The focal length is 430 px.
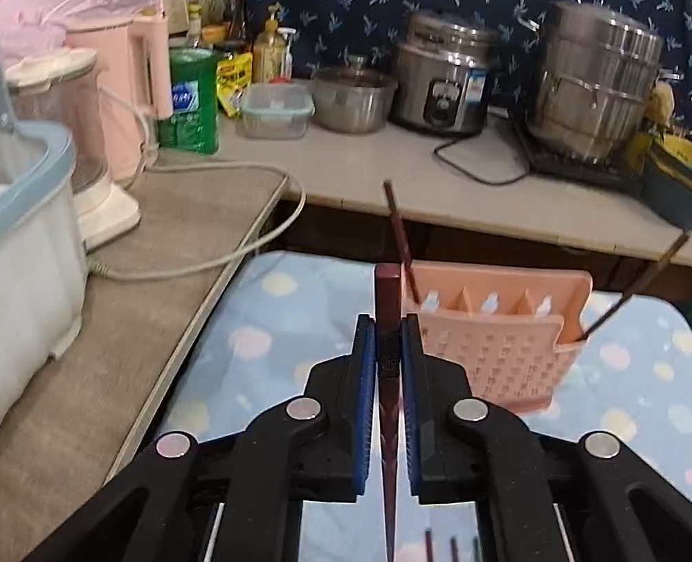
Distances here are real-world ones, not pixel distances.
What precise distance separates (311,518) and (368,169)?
58.9 cm

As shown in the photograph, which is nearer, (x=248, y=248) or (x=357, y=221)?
(x=248, y=248)

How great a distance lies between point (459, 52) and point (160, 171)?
0.625m

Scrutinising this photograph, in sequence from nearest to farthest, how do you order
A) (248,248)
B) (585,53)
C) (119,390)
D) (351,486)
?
(351,486), (119,390), (248,248), (585,53)

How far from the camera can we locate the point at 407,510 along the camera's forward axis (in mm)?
336

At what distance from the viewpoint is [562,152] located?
0.779m

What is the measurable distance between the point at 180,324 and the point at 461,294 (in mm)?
273

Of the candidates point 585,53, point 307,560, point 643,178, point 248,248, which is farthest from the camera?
point 643,178

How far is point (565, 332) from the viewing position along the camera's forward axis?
387 millimetres

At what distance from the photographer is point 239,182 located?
0.616 meters

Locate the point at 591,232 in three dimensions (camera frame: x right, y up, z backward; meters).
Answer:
(0.426, 0.073, -0.651)

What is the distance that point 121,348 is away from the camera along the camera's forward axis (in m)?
0.367

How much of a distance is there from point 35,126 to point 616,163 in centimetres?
102.6

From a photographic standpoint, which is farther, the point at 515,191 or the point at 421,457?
the point at 515,191

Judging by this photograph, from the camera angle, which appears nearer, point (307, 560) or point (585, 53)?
point (307, 560)

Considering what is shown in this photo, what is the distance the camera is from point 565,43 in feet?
2.140

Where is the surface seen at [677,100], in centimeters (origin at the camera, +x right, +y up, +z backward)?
(91.3, 46.5, -83.1)

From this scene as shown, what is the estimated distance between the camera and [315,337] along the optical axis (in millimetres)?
487

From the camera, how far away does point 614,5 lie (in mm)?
792

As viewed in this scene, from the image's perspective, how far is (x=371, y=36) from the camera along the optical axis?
1.025 metres

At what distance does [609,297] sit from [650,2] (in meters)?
0.905

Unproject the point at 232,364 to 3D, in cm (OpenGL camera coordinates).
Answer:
(-12.2, -9.2, -44.4)

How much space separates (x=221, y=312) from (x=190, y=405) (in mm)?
137
